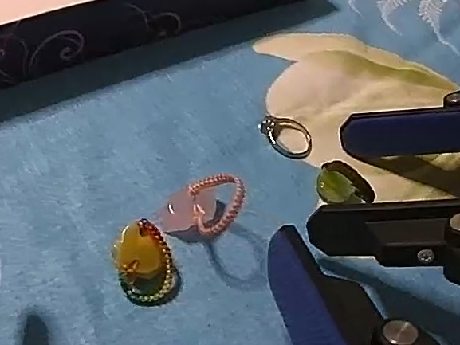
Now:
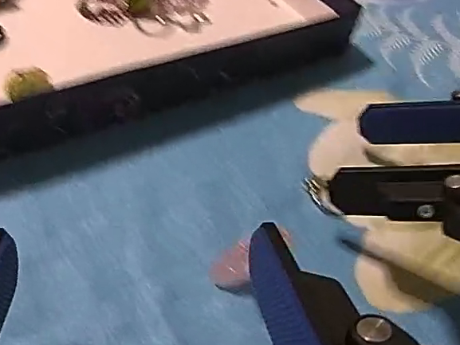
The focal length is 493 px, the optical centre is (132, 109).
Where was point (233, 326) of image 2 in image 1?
[184, 273]
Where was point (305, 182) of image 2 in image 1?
[263, 124]
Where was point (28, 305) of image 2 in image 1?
out of view
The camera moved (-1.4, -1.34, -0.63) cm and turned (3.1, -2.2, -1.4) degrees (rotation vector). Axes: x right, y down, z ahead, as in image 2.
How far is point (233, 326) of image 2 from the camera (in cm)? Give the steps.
Match in image 1: (184, 273)
Lens distortion: too large to triangulate
Estimated depth ≈ 15.0 cm
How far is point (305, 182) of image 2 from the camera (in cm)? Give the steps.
Match in image 1: (263, 124)
Lens distortion: too large to triangulate
Estimated depth ≈ 19.9 cm
